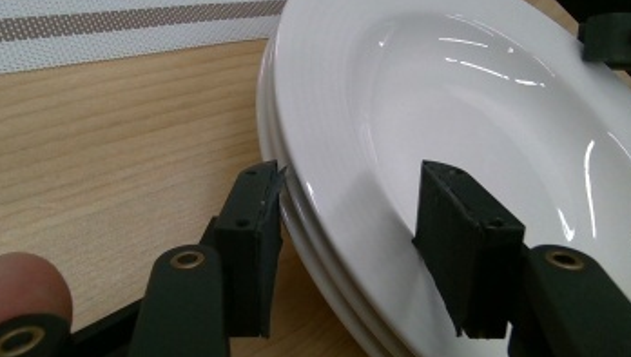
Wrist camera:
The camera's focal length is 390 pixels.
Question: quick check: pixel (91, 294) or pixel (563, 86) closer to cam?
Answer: Pixel (91, 294)

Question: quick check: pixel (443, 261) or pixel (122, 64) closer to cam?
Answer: Pixel (443, 261)

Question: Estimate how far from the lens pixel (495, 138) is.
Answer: 0.194 metres

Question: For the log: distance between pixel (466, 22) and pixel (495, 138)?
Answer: 0.058 metres

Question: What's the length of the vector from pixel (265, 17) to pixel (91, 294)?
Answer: 0.154 metres

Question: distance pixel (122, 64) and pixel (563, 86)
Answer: 0.207 metres

